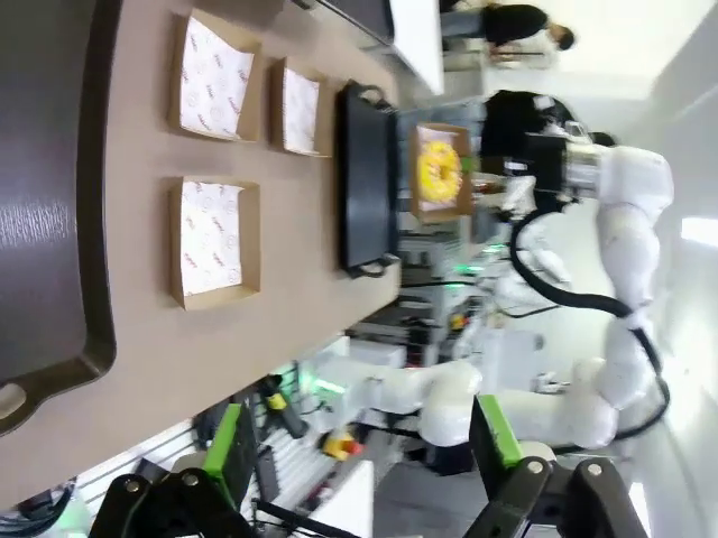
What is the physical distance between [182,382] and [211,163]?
0.26 metres

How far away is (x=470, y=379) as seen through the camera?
0.91 meters

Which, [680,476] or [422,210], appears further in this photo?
[680,476]

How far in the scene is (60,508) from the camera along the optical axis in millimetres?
360

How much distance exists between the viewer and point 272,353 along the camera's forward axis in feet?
1.95

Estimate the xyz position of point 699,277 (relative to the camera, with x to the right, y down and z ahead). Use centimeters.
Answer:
(280.9, 2.3, 249.9)

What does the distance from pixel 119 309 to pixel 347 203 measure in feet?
1.55

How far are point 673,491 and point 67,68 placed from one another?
3936mm

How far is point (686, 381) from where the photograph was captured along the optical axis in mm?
2539

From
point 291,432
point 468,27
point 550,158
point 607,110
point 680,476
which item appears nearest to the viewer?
point 550,158

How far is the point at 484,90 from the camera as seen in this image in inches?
158.25

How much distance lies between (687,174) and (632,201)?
135.39 inches

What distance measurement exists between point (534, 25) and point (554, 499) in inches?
153.28

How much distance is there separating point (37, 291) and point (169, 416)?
216mm

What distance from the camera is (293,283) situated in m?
0.64

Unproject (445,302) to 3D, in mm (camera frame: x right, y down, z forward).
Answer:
(545, 172, 2493)

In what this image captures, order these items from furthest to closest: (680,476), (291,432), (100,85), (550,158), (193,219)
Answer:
1. (680,476)
2. (291,432)
3. (550,158)
4. (193,219)
5. (100,85)

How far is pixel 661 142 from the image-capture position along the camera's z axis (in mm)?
3274

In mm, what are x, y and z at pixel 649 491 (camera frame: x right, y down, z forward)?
(2711, 2027, 2688)

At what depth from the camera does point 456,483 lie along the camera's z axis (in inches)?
156.40

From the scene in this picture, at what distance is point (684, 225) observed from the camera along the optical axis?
2.79 meters

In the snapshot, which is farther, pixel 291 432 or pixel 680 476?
pixel 680 476
